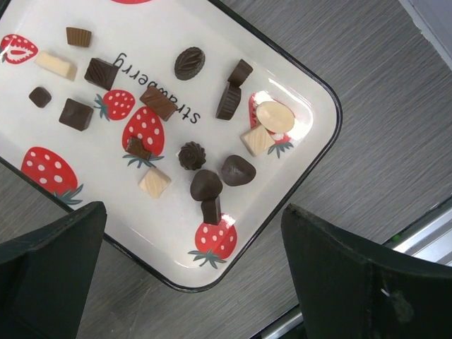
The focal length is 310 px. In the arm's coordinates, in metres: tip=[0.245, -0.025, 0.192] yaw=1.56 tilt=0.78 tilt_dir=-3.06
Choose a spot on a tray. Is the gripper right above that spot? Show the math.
Tray: pixel (143, 32)
Where the gripper would land: (207, 176)
Error right in the picture ~ -0.067 m
Error up in the picture ~ 0.147 m
Picture right, in the arm's axes = (cos(yaw), sin(yaw)) = (cos(1.56), sin(1.56)) = (0.011, 1.000)
Picture up, in the arm's axes = (-sin(yaw), cos(yaw)) = (-1.000, 0.011)
Move = error right * picture right + error up * picture up = -0.067 * (0.011, 1.000) + 0.147 * (-1.000, 0.011) = (-0.148, -0.065) m
New position = tip + move = (0.245, -0.025) + (-0.148, -0.065) = (0.097, -0.090) m
Length of the move = sqrt((-0.148)**2 + (-0.065)**2) = 0.162 m
Lined up (within 0.02 m)? 0.162 >= 0.02, so no
